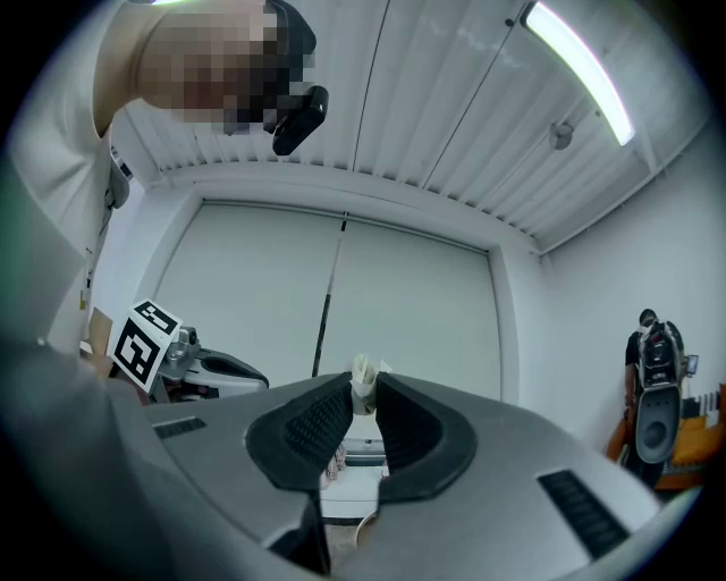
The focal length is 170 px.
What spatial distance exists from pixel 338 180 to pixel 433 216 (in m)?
1.023

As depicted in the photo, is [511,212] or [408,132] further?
[511,212]

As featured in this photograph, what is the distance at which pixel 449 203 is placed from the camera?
166.8cm

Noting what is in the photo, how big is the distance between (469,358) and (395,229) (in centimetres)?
147.6

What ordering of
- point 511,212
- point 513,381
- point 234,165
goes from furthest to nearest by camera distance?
point 511,212 > point 234,165 > point 513,381

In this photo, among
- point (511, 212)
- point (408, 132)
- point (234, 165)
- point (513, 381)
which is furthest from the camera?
point (511, 212)

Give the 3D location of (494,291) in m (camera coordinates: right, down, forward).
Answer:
(1.500, 0.026, 1.726)

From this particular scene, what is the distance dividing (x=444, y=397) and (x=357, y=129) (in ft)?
5.791

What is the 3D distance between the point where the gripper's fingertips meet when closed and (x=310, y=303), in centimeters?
132.3

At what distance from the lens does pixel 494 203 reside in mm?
1583

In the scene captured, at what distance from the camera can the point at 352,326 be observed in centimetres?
133.7

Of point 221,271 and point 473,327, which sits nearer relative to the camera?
point 221,271

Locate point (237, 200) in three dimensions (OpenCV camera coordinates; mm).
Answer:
(-1468, -1020, 1575)

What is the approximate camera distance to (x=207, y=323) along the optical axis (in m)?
1.140

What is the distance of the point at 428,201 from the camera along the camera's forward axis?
1.631m

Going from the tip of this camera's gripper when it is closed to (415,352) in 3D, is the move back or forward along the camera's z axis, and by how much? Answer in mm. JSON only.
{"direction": "forward", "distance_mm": 1235}

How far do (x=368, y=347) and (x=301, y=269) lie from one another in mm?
869

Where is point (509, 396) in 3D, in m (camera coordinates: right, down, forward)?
(1.406, 1.049, 1.204)

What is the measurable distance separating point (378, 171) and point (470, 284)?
1519 mm

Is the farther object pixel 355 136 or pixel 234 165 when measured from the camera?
pixel 234 165

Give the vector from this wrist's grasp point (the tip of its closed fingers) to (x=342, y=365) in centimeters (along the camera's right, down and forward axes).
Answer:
(-16.8, 52.9, 111.5)

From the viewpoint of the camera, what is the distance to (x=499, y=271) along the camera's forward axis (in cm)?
170.1

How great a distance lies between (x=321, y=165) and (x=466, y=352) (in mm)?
2331

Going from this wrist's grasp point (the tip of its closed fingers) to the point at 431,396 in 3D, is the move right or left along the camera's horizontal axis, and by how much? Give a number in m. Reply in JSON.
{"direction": "right", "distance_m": 0.040}

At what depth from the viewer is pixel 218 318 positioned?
1176mm

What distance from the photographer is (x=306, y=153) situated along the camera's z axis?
1.387m

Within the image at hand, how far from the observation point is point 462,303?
62.50 inches
